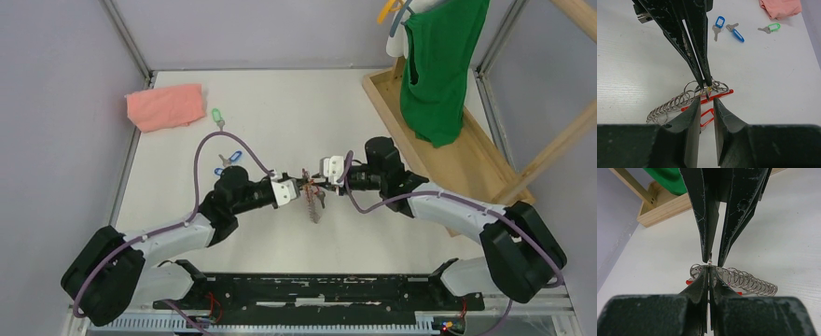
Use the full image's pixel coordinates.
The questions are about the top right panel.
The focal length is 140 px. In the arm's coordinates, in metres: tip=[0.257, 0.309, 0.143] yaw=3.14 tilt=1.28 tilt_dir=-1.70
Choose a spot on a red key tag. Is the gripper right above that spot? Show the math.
Red key tag: at (707, 117)
Spot straight below the gripper: (681, 116)
Error right in the picture ~ 0.054 m
Error up in the picture ~ 0.001 m
Picture right, in the arm's axes = (cos(yaw), sin(yaw)) = (cos(3.14), sin(3.14)) = (-1.000, 0.002)
Picture up, in the arm's axes = (-sin(yaw), cos(yaw)) = (-0.002, -1.000)
Move = error right * picture right + error up * picture up = 0.054 * (-1.000, 0.002) + 0.001 * (-0.002, -1.000) = (-0.054, -0.001) m
Goal = tip + move = (0.257, 0.309) + (-0.054, -0.001) = (0.203, 0.308) m
Length of the move = sqrt((-0.054)**2 + (-0.001)**2) = 0.054 m
Lined up (within 0.02 m)? 0.054 >= 0.02, so no
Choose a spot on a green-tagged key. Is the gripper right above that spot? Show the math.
Green-tagged key: at (773, 27)
Spot straight below the gripper: (681, 116)
Error right in the picture ~ 0.291 m
Error up in the picture ~ 0.312 m
Picture right, in the arm's axes = (cos(yaw), sin(yaw)) = (cos(3.14), sin(3.14)) = (-1.000, 0.002)
Picture up, in the arm's axes = (-sin(yaw), cos(yaw)) = (-0.002, -1.000)
Move = error right * picture right + error up * picture up = 0.291 * (-1.000, 0.002) + 0.312 * (-0.002, -1.000) = (-0.292, -0.311) m
Goal = tip + move = (0.257, 0.309) + (-0.292, -0.311) = (-0.035, -0.002) m
Length of the move = sqrt((-0.292)**2 + (-0.311)**2) = 0.427 m
Lined up (within 0.02 m)? 0.427 >= 0.02, so no
